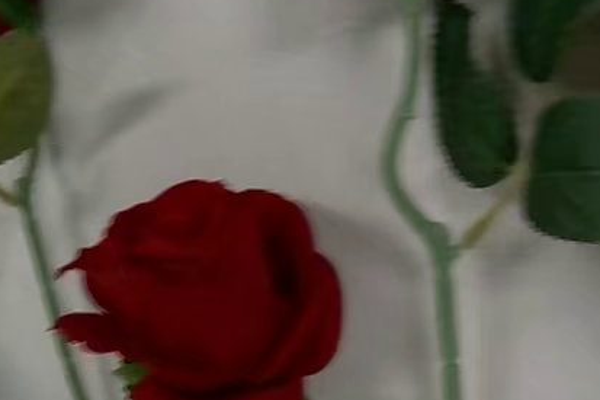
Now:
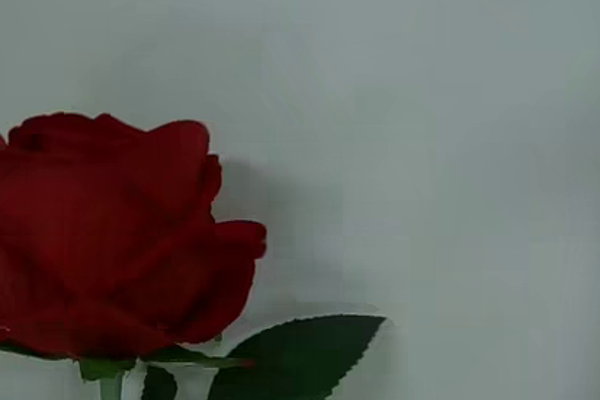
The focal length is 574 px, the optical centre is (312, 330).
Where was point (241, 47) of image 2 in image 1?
out of view
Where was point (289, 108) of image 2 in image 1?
out of view
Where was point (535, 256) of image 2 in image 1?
out of view
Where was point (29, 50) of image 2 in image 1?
out of view
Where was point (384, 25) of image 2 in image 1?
out of view
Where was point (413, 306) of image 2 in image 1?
out of view
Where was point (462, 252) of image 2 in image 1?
out of view
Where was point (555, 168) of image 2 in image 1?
out of view
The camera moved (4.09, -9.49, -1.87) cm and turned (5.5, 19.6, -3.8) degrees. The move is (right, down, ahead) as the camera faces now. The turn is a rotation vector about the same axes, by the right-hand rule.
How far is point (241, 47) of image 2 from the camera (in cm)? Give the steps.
Match in image 1: out of view, so can't triangulate
Depth by eye ≈ 17.9 cm
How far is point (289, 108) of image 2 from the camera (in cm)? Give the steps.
Match in image 1: out of view, so can't triangulate
Depth by eye ≈ 18.1 cm
